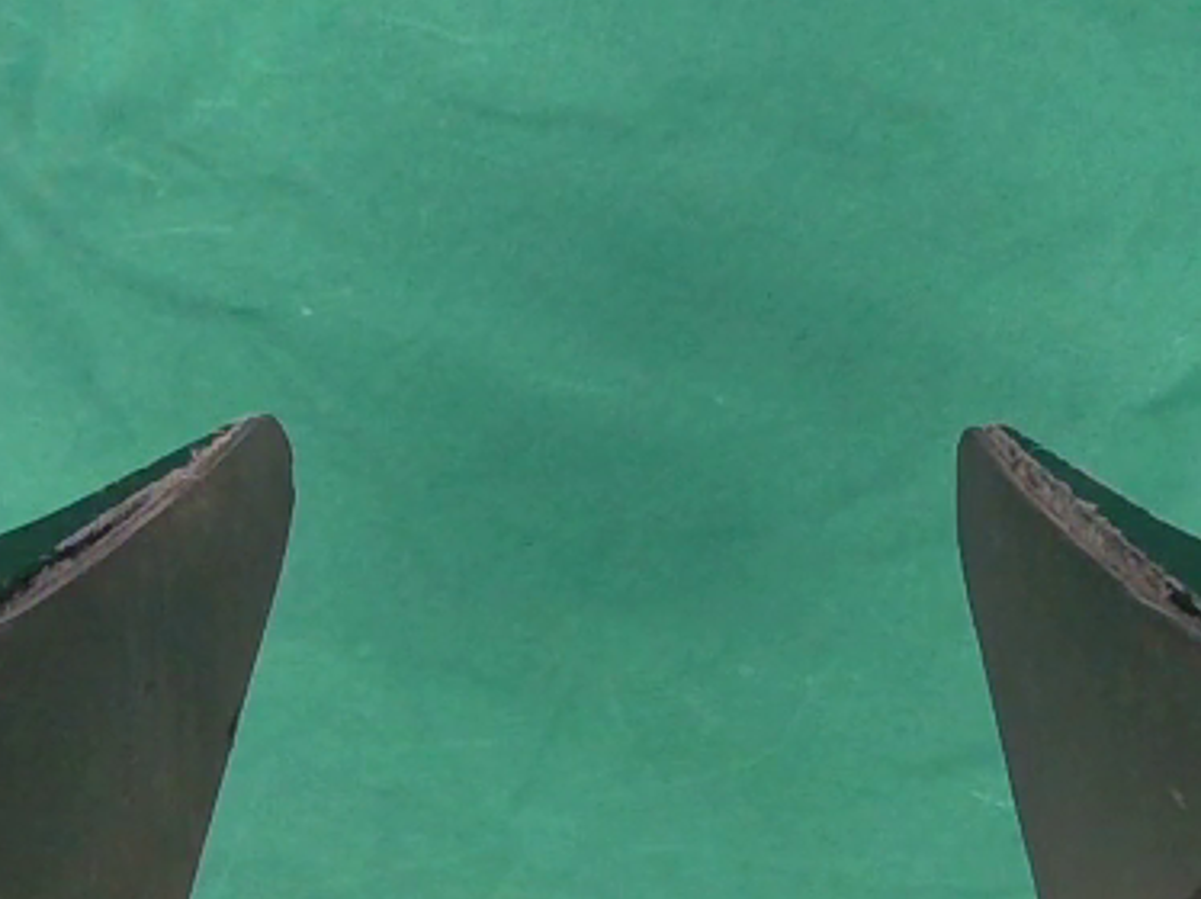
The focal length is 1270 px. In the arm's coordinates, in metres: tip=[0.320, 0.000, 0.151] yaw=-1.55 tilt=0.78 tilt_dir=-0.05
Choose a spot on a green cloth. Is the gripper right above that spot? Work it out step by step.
Green cloth: pixel (634, 24)
Where the gripper would land: (613, 316)
Error right in the picture ~ 0.004 m
Error up in the picture ~ 0.063 m
Picture right, in the arm's axes = (cos(yaw), sin(yaw)) = (cos(-1.55), sin(-1.55)) = (0.021, -1.000)
Picture up, in the arm's axes = (-sin(yaw), cos(yaw)) = (1.000, 0.021)
Move = error right * picture right + error up * picture up = 0.004 * (0.021, -1.000) + 0.063 * (1.000, 0.021) = (0.063, -0.003) m
Target = tip + move = (0.320, 0.000) + (0.063, -0.003) = (0.383, -0.003) m
Distance to move = sqrt(0.063**2 + (-0.003)**2) = 0.063 m
Lined up (within 0.02 m)? 0.063 >= 0.02, so no
